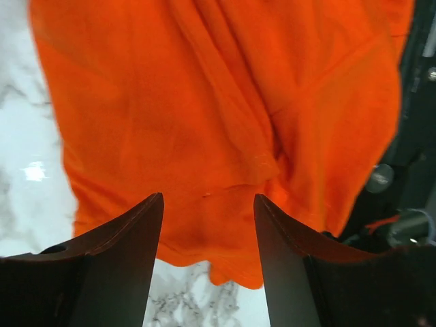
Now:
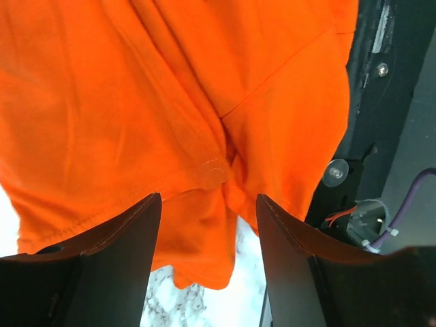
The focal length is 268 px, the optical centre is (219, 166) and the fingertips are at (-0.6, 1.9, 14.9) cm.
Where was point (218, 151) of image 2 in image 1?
[265, 148]
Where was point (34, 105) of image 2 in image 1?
[101, 97]
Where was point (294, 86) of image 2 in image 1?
[344, 87]
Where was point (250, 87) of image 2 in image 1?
[302, 86]
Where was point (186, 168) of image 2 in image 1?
[233, 163]
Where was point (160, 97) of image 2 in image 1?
[215, 92]
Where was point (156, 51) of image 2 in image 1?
[215, 49]
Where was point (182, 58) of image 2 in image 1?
[239, 56]
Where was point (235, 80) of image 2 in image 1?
[288, 79]
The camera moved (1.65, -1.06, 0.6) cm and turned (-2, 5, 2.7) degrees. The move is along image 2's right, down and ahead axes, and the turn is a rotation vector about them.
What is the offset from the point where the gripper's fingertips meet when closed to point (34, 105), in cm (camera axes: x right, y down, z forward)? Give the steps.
Match in image 1: (101, 97)
Lens distortion: small
Without the rotation = (101, 97) rotated by (2, -5, -2.7) degrees = (67, 90)
Shift in x = 67 - 34 = 33 px
Pixels from centre = 67 - 219 = -152 px
Depth = (focal length * move right - pixels from centre * move ahead) / shift = (268 * 1.65 - (-152) * 0.6) / 33 = (442.2 - (-91.2)) / 33 = 533.4 / 33 = 16.2 cm
Right of the camera: about -11.4 cm
Down from the camera: about -3.7 cm
From the fingertips = (right, down, depth) - fingertips = (-11.4, -3.7, 16.2) - (-0.6, 1.9, 14.9) = (-10.8, -5.6, 1.3) cm
Would closing now pinch that exact spot? no
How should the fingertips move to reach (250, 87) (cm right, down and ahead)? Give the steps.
Match in image 1: (302, 86)
Lens distortion: small
Without the rotation = (302, 86) rotated by (2, -5, -2.7) degrees = (274, 74)
Shift in x = 274 - 250 = 24 px
Pixels from centre = 274 - 219 = 55 px
Depth = (focal length * move right - pixels from centre * move ahead) / shift = (268 * 1.65 - 55 * 0.6) / 24 = (442.2 - 33) / 24 = 409.2 / 24 = 17.1 cm
Right of the camera = (x - centre x) * depth / focal length = (250 - 219) * 17.1 / 268 = 2.0 cm
Down from the camera = (y - centre y) * depth / focal length = (87 - 166) * 17.1 / 268 = -5.0 cm
From the fingertips = (right, down, depth) - fingertips = (2.0, -5.0, 17.1) - (-0.6, 1.9, 14.9) = (2.6, -6.9, 2.2) cm
Would closing now pinch that exact spot? no
